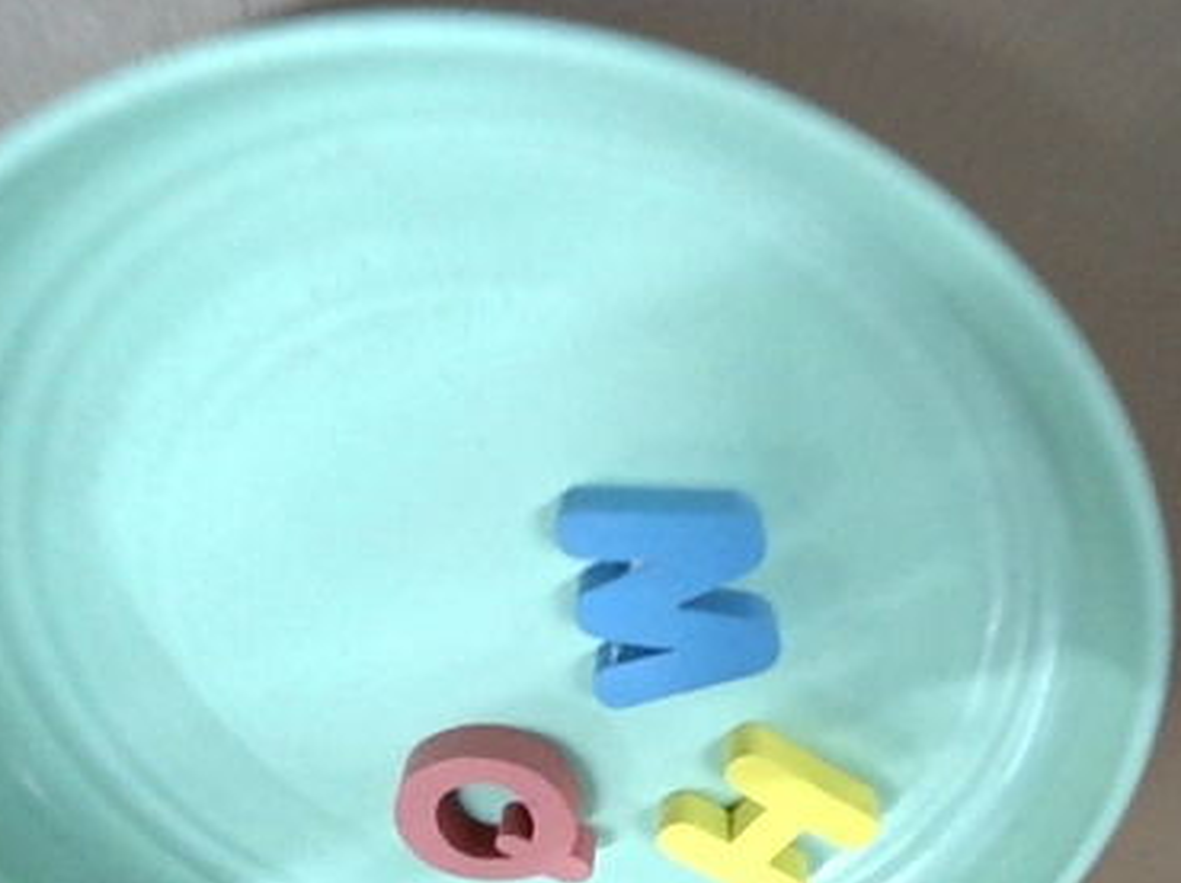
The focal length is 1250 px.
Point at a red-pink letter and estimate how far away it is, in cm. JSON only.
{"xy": [542, 833], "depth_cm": 22.4}
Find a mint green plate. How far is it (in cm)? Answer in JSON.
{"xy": [206, 414], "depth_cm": 18.7}
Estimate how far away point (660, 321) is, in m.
0.18
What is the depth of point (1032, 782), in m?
0.21
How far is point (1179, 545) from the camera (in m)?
0.20
